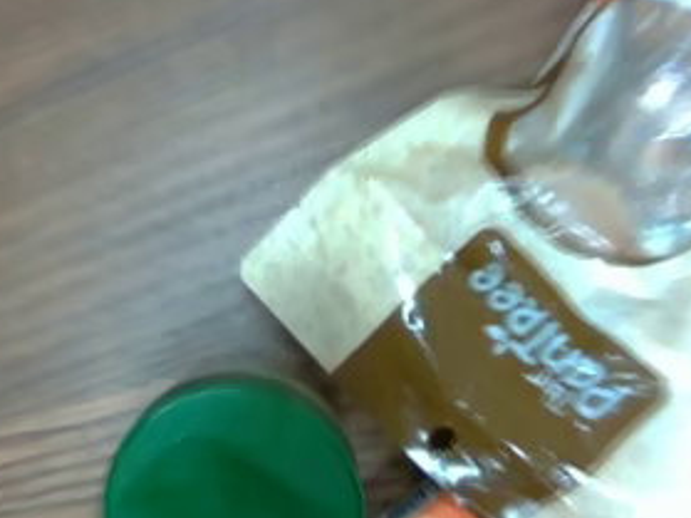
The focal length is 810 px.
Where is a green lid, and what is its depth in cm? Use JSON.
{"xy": [231, 501], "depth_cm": 19.7}
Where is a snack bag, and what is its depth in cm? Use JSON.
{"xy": [578, 271], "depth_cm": 22.8}
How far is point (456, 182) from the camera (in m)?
0.232
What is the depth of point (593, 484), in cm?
22.3
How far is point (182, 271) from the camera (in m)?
0.285
